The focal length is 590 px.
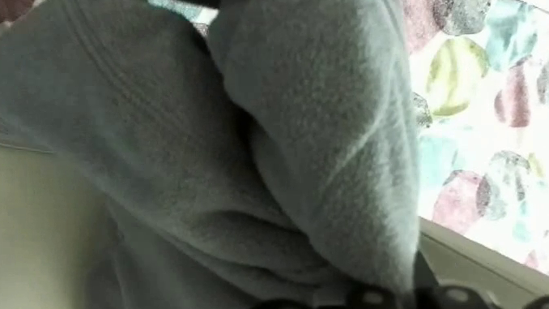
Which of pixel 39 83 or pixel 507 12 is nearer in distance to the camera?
pixel 39 83

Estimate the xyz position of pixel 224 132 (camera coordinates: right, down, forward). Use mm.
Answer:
(-12, -5, 148)

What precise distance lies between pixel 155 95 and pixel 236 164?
0.025m

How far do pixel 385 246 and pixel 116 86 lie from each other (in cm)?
7.5

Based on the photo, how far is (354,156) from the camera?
0.418ft

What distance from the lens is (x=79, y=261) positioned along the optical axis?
1.459ft

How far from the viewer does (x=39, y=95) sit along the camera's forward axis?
0.500 feet

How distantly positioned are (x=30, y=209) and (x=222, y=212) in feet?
1.057

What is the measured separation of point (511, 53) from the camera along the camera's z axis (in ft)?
3.382

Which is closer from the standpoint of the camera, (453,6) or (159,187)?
(159,187)

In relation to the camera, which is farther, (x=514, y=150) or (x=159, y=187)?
(x=514, y=150)

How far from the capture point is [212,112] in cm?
14.7

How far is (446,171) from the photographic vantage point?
1052 mm

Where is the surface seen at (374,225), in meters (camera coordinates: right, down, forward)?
(0.022, 0.016, 0.130)

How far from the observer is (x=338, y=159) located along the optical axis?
0.417 feet

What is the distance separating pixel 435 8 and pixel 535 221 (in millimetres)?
470

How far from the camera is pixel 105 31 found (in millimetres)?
147

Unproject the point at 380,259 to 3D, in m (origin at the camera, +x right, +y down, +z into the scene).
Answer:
(0.024, 0.024, 0.132)

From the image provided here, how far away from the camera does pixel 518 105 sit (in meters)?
1.064

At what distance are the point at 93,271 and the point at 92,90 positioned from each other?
0.332 meters
